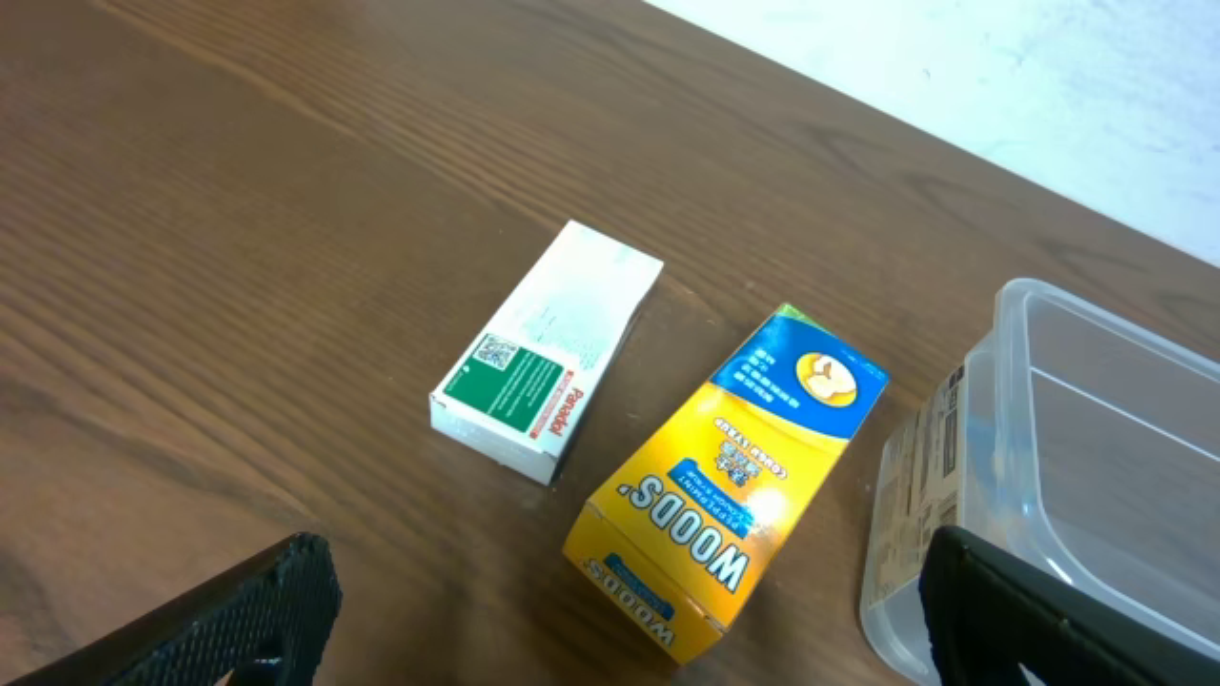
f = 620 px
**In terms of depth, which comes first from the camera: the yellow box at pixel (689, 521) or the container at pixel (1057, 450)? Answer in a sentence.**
Between the yellow box at pixel (689, 521) and the container at pixel (1057, 450), the lens is nearest to the yellow box.

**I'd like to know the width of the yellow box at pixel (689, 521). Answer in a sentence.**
In reality, the yellow box at pixel (689, 521) is 55mm wide.

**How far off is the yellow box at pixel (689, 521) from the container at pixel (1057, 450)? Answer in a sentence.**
A string stretched from the container at pixel (1057, 450) to the yellow box at pixel (689, 521) would measure 156mm.

